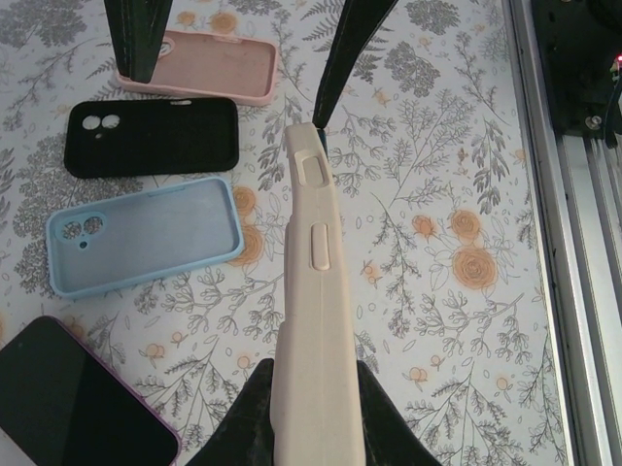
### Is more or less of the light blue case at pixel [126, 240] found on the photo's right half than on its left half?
less

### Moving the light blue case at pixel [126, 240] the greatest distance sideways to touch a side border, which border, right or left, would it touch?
right

